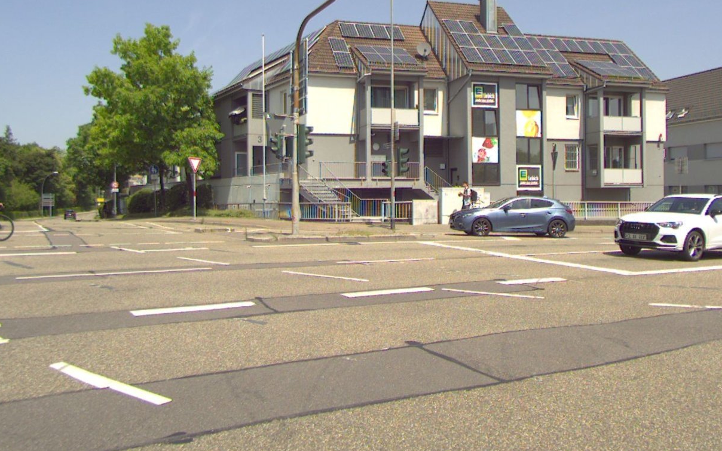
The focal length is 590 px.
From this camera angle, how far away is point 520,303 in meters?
7.94

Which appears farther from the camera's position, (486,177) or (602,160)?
(602,160)

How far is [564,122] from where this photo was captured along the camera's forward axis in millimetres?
37158

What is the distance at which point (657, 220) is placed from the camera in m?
14.5

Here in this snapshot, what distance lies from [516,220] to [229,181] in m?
22.1

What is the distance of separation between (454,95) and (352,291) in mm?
26744

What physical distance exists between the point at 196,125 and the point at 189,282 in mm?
26276

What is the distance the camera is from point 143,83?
34385mm

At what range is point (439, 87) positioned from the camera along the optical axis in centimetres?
3435

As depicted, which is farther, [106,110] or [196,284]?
[106,110]

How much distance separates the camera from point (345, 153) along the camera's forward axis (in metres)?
32.8

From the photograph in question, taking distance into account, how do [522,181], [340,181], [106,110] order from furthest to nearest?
[106,110]
[522,181]
[340,181]

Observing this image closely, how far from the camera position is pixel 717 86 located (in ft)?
163

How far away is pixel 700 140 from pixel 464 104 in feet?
88.3

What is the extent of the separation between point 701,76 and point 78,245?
2160 inches

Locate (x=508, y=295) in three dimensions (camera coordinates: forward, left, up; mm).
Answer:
(8532, -2080, -949)

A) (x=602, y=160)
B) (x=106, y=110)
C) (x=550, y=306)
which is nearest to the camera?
(x=550, y=306)

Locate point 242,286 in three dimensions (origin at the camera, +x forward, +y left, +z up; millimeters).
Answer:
(8555, 1722, -853)

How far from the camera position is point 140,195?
51.0 metres

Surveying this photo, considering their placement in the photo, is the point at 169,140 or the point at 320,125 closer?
the point at 320,125

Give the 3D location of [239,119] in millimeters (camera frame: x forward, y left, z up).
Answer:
(36426, 7657, 6451)

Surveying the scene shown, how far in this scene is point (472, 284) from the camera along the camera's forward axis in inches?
370

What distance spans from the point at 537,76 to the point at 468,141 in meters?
5.74
